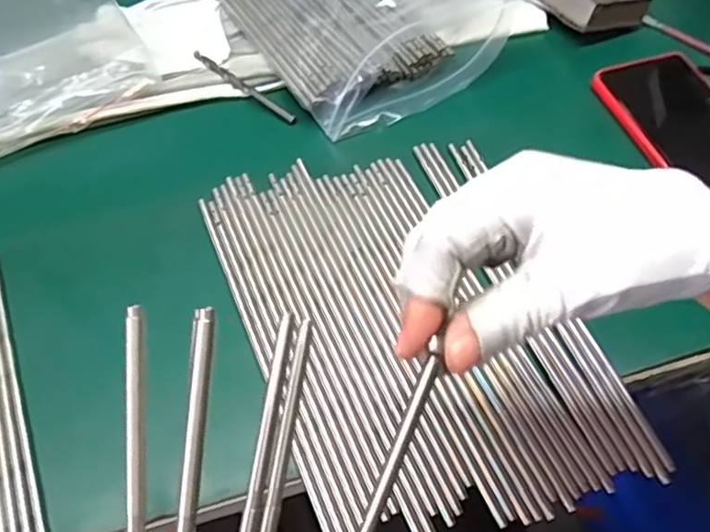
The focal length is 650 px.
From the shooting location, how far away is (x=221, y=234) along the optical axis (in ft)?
1.454

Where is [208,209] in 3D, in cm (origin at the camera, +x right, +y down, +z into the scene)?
(-10.3, -4.0, 45.3)

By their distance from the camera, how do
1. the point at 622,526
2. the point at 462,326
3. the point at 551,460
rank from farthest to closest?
1. the point at 622,526
2. the point at 551,460
3. the point at 462,326

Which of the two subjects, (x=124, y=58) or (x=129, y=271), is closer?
(x=129, y=271)

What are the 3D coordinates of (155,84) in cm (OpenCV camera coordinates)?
(-15.2, -13.8, 48.5)

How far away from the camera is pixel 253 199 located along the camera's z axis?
459 millimetres

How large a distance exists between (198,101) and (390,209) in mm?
183

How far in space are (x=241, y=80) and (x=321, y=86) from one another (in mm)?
70

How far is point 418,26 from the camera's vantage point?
53.2 centimetres

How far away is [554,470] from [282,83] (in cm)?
33.8

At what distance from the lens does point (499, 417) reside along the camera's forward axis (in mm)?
377

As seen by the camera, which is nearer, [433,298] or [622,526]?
[433,298]

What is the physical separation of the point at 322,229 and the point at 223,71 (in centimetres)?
17.2

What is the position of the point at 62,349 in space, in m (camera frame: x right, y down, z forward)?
(-0.184, 0.053, 0.396)

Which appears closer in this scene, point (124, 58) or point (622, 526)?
point (124, 58)

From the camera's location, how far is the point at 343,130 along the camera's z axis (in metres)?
0.493

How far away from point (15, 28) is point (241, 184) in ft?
0.868

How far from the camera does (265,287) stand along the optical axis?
0.421 metres

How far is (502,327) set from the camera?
0.232m

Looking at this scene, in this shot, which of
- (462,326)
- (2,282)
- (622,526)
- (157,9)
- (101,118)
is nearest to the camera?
(462,326)

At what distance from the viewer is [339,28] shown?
0.527 metres

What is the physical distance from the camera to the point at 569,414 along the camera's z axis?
377 mm

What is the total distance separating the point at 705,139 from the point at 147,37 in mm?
467
